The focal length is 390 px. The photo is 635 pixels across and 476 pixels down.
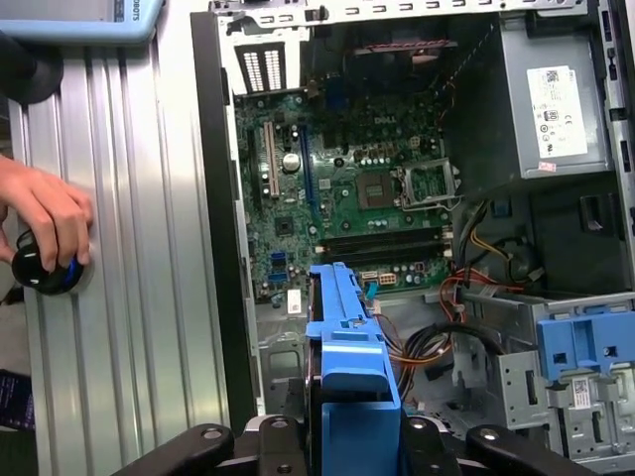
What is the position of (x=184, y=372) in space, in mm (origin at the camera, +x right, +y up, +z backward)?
(-158, -153, -462)

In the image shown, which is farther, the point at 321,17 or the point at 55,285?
the point at 55,285

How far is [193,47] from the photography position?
0.991 ft

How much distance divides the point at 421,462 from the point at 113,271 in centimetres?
45.6

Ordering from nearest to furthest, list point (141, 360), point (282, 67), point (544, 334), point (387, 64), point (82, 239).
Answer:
point (544, 334)
point (387, 64)
point (282, 67)
point (82, 239)
point (141, 360)

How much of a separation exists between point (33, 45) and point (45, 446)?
0.464m

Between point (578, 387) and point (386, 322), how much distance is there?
19.4 cm

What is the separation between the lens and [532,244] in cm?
47.3

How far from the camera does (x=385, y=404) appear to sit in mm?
107

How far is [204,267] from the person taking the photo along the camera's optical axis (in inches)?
18.44

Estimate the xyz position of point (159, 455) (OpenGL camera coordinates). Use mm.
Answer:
(-38, -51, -93)

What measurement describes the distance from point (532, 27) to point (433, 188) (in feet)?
0.603

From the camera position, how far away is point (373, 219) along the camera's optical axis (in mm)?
460

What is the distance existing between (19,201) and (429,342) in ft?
1.469

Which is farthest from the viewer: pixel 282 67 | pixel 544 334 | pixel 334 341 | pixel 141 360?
pixel 141 360

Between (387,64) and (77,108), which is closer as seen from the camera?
(387,64)

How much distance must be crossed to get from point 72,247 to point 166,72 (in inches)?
9.21

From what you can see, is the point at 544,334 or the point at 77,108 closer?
the point at 544,334

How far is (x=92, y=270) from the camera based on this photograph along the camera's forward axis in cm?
45.8

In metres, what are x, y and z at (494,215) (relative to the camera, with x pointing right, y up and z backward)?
(0.216, 0.034, -0.477)

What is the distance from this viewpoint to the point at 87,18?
1.452 feet

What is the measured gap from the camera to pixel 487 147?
0.374 metres

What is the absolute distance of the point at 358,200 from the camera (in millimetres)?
460
